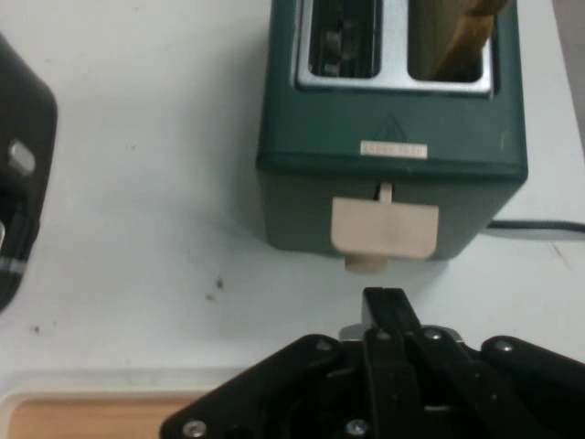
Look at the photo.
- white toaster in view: no
